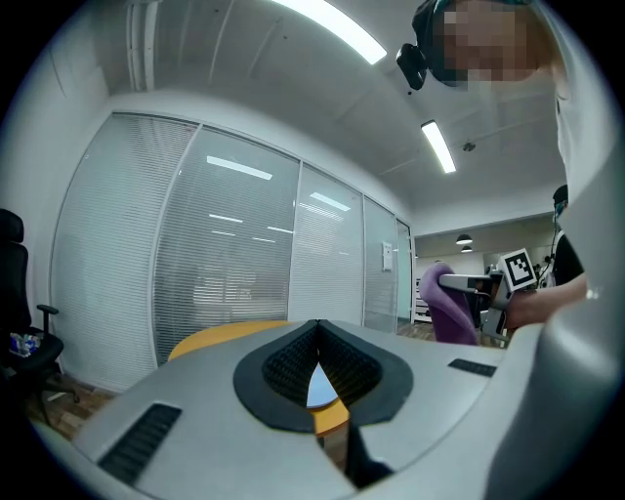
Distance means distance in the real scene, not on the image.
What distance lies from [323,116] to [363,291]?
102.60 inches

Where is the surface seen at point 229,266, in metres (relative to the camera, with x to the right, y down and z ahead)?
(-0.638, 0.137, 1.009)

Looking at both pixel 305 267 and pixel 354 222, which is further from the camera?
pixel 354 222

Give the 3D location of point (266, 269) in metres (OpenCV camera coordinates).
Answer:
(-0.397, 0.175, 1.173)

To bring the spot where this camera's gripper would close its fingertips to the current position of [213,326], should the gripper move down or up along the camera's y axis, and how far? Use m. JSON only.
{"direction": "down", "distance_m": 0.524}

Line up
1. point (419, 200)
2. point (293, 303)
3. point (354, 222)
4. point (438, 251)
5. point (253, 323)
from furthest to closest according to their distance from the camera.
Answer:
point (438, 251) → point (419, 200) → point (354, 222) → point (293, 303) → point (253, 323)

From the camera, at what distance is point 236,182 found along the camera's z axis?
3.555 ft

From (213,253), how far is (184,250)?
8.32 inches

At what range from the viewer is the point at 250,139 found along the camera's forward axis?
1134mm

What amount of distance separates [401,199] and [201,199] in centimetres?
361.2

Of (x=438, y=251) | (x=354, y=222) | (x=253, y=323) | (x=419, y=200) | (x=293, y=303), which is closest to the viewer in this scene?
(x=253, y=323)

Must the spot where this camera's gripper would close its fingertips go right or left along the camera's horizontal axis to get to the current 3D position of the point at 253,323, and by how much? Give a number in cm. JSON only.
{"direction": "left", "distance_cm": 45.8}

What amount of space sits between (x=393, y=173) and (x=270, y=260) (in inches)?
131.18

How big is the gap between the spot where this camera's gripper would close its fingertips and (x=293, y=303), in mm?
1248

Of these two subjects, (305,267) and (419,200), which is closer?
(305,267)

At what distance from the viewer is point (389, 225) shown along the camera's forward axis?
95.85 inches

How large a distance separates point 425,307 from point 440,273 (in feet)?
12.217

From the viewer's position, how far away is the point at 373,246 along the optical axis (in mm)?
2066

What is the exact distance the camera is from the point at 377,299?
200.4 centimetres

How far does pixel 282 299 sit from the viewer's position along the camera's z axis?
1.226 meters

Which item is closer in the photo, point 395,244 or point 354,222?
point 354,222

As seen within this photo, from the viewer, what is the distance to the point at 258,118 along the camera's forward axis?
1.188 metres

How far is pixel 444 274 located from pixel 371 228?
6.476ft

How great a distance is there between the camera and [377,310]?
1987mm

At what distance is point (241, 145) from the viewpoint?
1.113 meters

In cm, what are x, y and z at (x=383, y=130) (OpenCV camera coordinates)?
(117.4, -200.6, 198.2)

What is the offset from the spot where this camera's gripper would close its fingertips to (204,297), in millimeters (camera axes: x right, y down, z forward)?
(-788, 300, 768)
